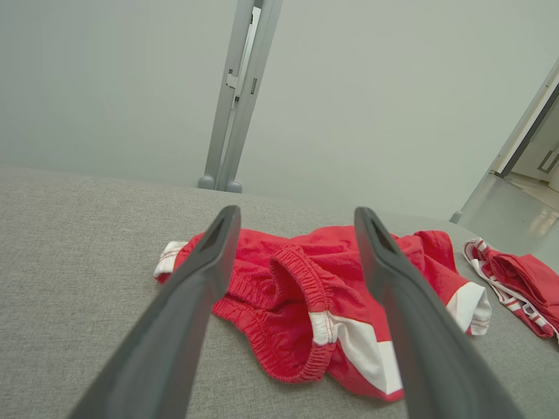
depth from camera for pixel x=503, y=300
Reply in plain English.
It's roughly 38.1 centimetres from the lens.

Is pixel x=288, y=224 farther from the camera than pixel x=186, y=276, or is it the other way around? Reply in plain English.
I think pixel x=288, y=224.

I'd like the distance from the camera to pixel x=331, y=384. Reply in plain English.
It's roughly 21.1 centimetres from the lens.

hey which is further back, pixel x=128, y=91 or pixel x=503, y=203
Reply in plain English.
It's pixel x=503, y=203.

What's the length of the vector from pixel x=128, y=91 to pixel x=503, y=203? Reply in plain English.
348.1 centimetres

